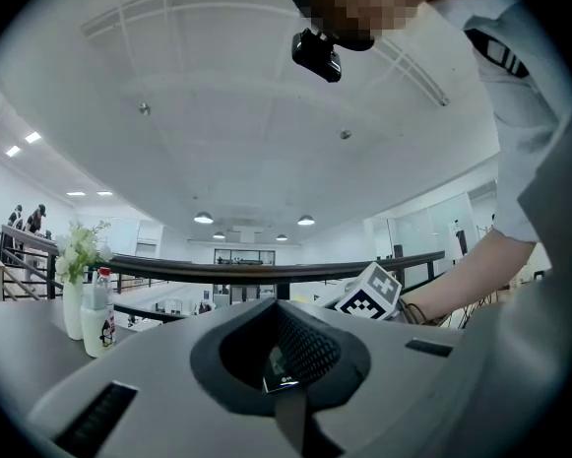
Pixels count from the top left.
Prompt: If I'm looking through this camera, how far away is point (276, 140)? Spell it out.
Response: ten feet

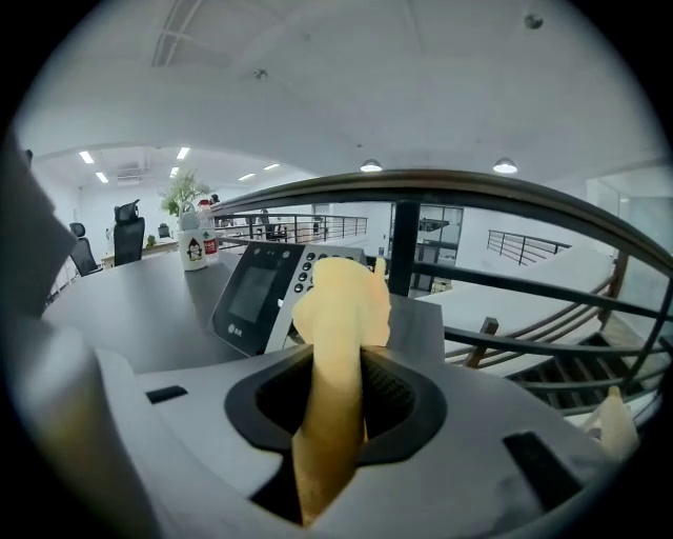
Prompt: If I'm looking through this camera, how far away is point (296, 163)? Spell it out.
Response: eleven feet

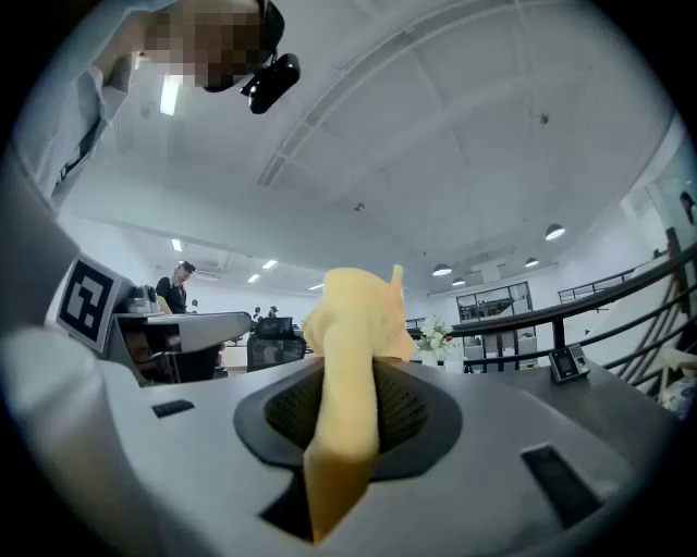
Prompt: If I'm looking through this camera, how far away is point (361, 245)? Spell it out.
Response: thirteen feet

